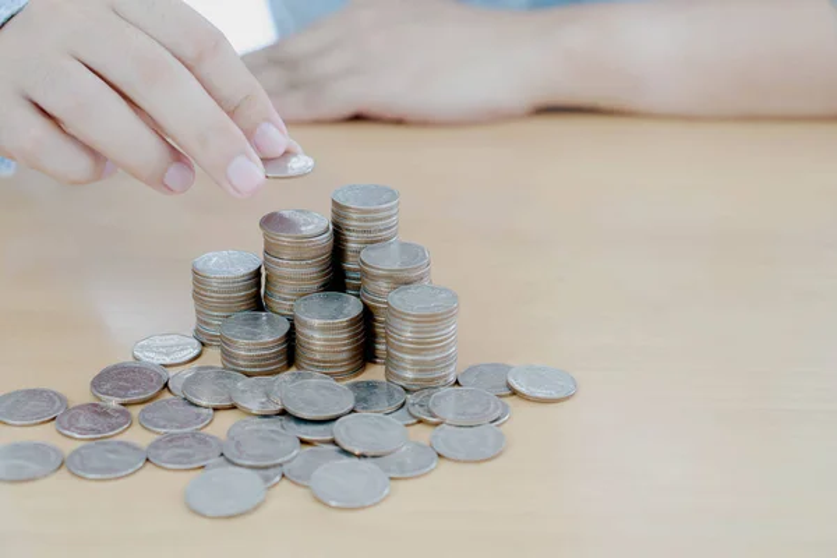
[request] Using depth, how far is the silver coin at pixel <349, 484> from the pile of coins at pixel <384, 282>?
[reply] 9.3 centimeters
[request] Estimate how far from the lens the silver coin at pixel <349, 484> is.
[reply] 49.3 centimeters
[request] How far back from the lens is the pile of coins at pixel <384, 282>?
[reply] 56.3 centimeters
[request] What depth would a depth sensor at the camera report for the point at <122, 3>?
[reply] 60.0 centimeters
